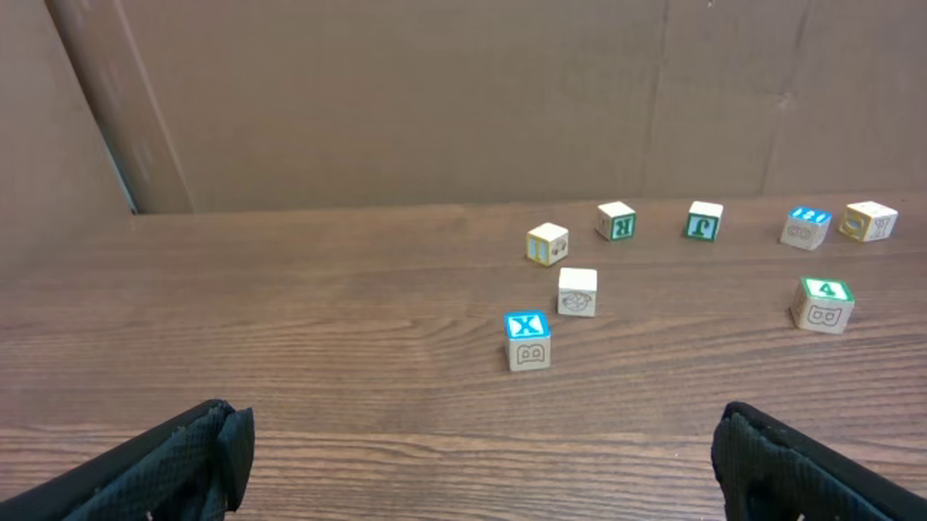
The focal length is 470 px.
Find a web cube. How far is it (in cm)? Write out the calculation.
Pixel: (808, 222)
Endpoints: (799, 246), (812, 208)
Span in pixels = √((812 - 799)² + (246 - 208)²) = 40 px
Actual span ≈ 4.0 cm
Depth = focal length × actual span / span in pixels = 470 × 4.0 / 40 = 47.0 cm
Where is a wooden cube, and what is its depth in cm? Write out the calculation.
Pixel: (821, 304)
Endpoints: (819, 330), (826, 280)
Span in pixels = √((826 - 819)² + (330 - 280)²) = 50 px
Actual span ≈ 3.9 cm
Depth = focal length × actual span / span in pixels = 470 × 3.9 / 50 = 36.7 cm
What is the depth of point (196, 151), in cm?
68.0
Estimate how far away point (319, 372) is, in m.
0.361
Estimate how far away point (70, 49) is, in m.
0.630
